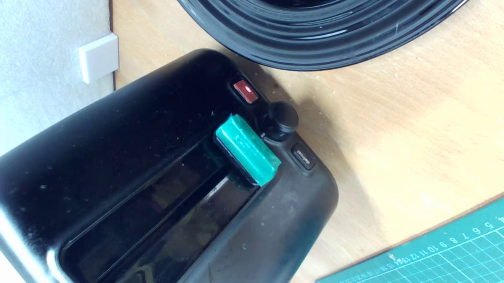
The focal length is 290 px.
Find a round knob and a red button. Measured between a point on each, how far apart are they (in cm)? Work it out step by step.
Round knob: pixel (280, 119), depth ≈ 27.4 cm
Red button: pixel (242, 87), depth ≈ 29.0 cm
Gap across the image ≈ 4.9 cm
Depth gap = 29.0 - 27.4 = 1.6 cm
Straight-line distance = √(gap across the image² + depth gap²) = √(4.9² + 1.6²) = 5.2 cm
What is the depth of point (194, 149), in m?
0.235
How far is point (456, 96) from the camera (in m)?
0.226
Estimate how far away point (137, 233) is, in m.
0.188
